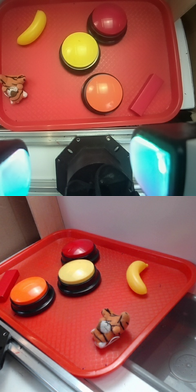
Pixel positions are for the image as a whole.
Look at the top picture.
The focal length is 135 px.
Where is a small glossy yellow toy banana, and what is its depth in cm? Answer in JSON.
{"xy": [31, 27], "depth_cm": 28.6}
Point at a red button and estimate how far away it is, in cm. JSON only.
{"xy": [108, 21], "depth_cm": 27.1}
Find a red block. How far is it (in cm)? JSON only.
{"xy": [146, 94], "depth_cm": 29.4}
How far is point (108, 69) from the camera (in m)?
0.302
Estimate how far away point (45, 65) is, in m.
0.301
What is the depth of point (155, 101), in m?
0.303
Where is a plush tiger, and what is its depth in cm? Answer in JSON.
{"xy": [12, 87], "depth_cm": 27.6}
